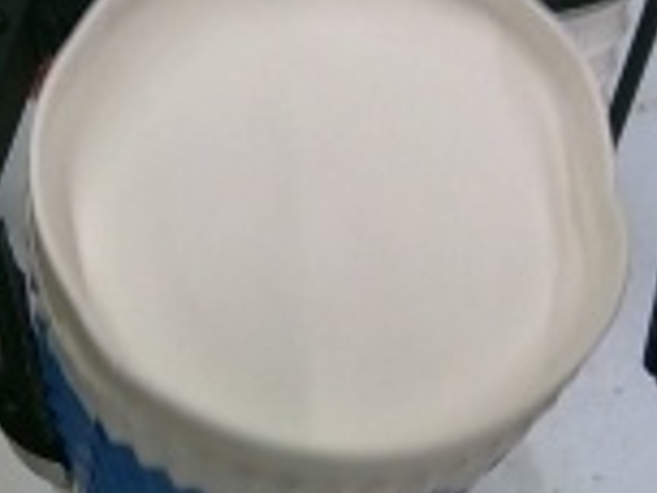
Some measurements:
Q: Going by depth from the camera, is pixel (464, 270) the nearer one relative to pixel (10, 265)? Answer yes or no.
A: yes
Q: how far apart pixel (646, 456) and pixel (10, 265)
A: The actual distance between pixel (646, 456) and pixel (10, 265) is close to 23.3 centimetres.
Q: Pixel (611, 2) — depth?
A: From the look of it, pixel (611, 2) is 27.0 centimetres from the camera.
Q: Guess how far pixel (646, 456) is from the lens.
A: Relative to the camera, pixel (646, 456) sits at a depth of 30.7 centimetres.
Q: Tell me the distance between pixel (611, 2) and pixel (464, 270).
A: The 3D distance between pixel (611, 2) and pixel (464, 270) comes to 19.7 centimetres.
